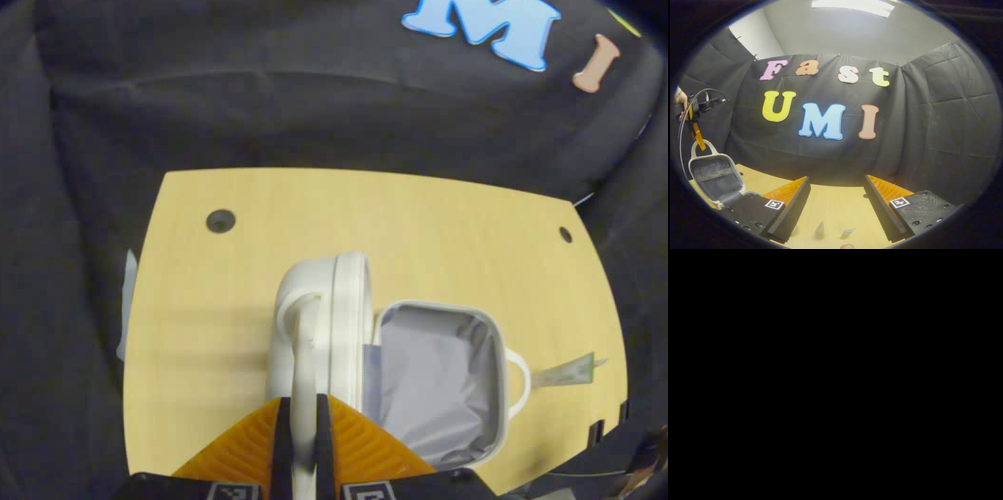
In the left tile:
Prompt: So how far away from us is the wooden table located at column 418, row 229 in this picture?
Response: about 65.5cm

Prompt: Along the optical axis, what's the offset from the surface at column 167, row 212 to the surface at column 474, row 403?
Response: about -12.9cm

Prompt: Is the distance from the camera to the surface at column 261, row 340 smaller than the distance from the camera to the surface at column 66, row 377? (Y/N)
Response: Y

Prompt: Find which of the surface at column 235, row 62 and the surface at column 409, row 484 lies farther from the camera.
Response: the surface at column 235, row 62

